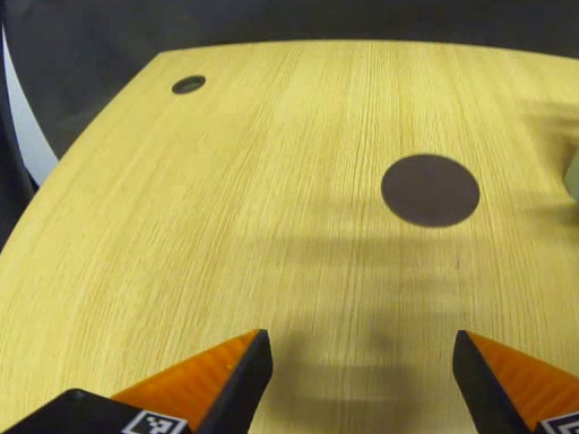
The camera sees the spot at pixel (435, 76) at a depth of 42 centimetres.
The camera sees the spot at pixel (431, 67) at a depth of 44 centimetres.
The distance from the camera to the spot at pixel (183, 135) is 41 centimetres.
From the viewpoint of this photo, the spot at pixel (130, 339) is 25 centimetres away.
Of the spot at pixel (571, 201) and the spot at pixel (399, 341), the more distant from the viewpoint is the spot at pixel (571, 201).
